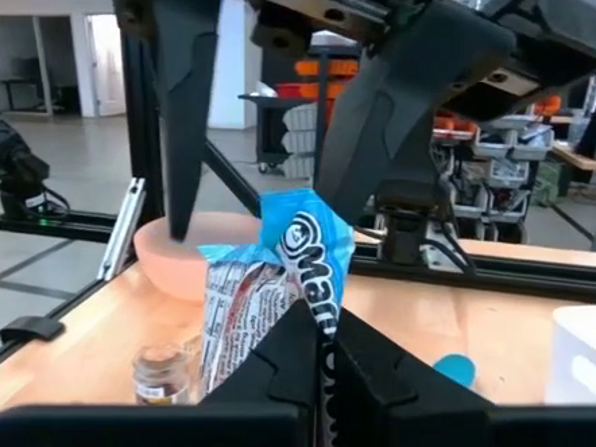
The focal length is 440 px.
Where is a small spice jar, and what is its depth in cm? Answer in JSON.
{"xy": [162, 377], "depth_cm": 31.9}
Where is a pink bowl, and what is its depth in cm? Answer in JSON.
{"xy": [174, 265], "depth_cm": 47.5}
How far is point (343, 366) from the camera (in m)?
0.078
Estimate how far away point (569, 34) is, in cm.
12.5
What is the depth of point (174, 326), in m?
0.462
